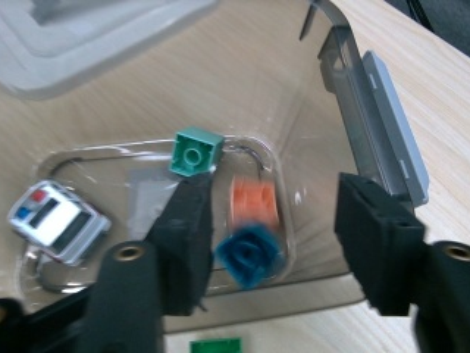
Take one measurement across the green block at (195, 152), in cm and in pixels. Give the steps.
Real size ≈ 3.6 cm
Edge pixels: (173, 148), (219, 157)
Size in pixels = sqrt((219 - 173)^2 + (157 - 148)^2) = 47 px
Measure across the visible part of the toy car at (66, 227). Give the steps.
Real size ≈ 5.0 cm
Edge pixels: (23, 197), (90, 245)
Size in pixels = sqrt((90 - 23)^2 + (245 - 197)^2) = 82 px
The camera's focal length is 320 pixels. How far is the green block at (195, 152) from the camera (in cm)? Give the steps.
Distance = focal length * real size / size in pixels = 320 * 3.6 / 47 = 24.5 cm
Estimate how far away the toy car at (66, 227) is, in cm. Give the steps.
Distance = focal length * real size / size in pixels = 320 * 5.0 / 82 = 19.5 cm
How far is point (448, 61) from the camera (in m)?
0.343
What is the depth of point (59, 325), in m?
0.061
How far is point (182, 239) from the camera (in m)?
0.071
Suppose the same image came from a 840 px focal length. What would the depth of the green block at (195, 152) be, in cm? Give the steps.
Distance = focal length * real size / size in pixels = 840 * 3.6 / 47 = 64.3 cm
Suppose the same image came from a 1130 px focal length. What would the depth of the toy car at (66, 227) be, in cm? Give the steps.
Distance = focal length * real size / size in pixels = 1130 * 5.0 / 82 = 68.9 cm
